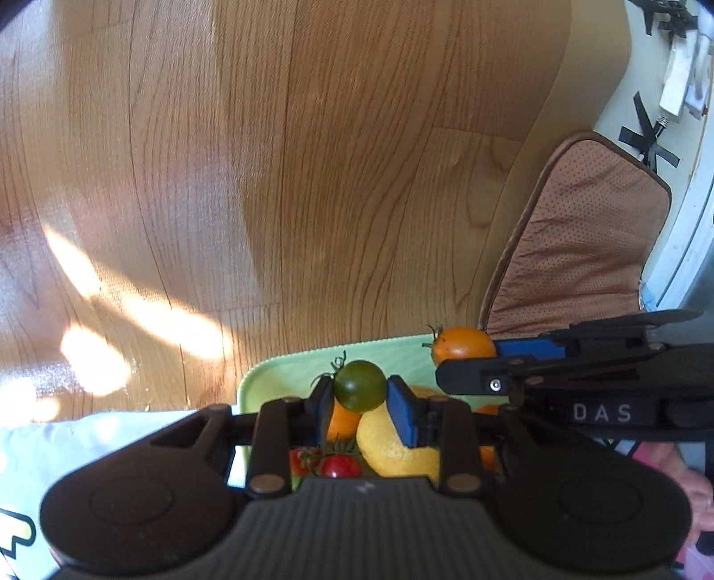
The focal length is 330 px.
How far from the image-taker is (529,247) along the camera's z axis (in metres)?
0.284

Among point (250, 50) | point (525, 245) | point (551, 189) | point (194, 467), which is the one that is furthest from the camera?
point (525, 245)

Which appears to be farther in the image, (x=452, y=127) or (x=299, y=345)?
(x=299, y=345)

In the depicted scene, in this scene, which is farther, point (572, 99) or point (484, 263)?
point (484, 263)

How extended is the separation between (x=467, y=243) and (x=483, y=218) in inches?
1.06

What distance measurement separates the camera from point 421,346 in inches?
9.60

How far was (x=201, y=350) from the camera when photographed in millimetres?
248

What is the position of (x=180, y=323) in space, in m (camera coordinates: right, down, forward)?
(-0.146, 0.013, 0.235)

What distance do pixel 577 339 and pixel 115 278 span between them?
29.8 cm

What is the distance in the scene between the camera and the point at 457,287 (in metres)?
0.313

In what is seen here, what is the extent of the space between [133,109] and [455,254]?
0.882ft

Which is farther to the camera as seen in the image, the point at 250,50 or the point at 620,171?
the point at 620,171

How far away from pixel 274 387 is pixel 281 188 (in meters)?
0.127

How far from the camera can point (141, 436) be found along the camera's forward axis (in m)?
0.190

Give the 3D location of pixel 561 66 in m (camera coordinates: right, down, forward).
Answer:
(0.143, -0.175, 0.162)

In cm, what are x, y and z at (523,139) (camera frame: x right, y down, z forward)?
(12.3, -12.9, 21.3)

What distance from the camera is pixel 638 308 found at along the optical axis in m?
0.415

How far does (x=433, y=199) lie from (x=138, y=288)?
0.750 ft

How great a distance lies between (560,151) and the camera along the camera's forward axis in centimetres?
22.5

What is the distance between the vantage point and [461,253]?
285 mm

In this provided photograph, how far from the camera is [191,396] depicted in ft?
0.763

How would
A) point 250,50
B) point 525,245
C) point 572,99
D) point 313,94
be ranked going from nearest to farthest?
point 250,50 < point 313,94 < point 572,99 < point 525,245

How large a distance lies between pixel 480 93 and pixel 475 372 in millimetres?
173
